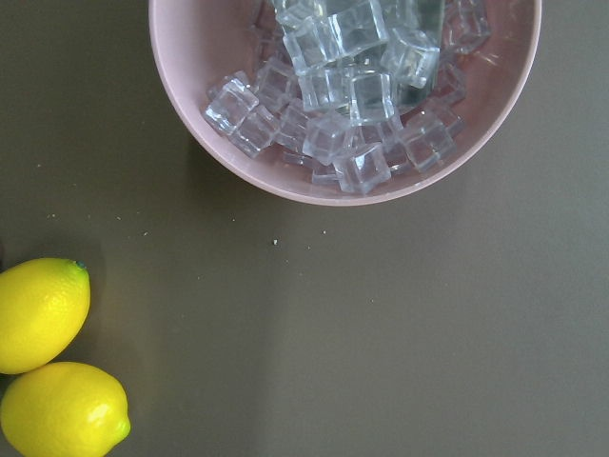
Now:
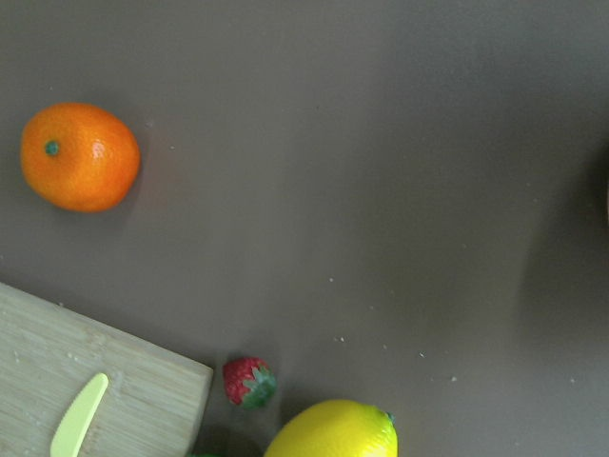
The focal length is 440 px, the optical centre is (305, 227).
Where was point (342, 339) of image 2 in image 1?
[53, 215]
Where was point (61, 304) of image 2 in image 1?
out of view
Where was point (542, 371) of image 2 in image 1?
[212, 216]
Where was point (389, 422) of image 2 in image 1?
[77, 268]
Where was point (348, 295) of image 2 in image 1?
[55, 177]
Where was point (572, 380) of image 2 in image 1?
[234, 220]
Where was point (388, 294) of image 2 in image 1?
[87, 171]
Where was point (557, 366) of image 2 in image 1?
[221, 210]
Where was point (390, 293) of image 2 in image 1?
[88, 170]
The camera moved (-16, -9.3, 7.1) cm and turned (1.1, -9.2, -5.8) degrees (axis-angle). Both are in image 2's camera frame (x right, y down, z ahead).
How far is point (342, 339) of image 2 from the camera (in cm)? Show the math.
In image 1: (53, 215)
Lens distortion: small
With the camera's turn undone = (53, 215) rotated by (-1.1, 9.2, 5.8) degrees = (142, 204)
Disparity in x = 142 - 342 = -200 px
Pixels from centre = 142 - 305 = -163 px
Depth = (focal length * move right - pixels from centre * move ahead) / disparity = (440 * (-16) - (-163) * 7.1) / (-200) = (-7040 - (-1157.3)) / (-200) = -5882.7 / (-200) = 29.4 cm
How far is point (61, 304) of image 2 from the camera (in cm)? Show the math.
In image 1: out of view, so can't triangulate
Estimated depth ~ 33.9 cm
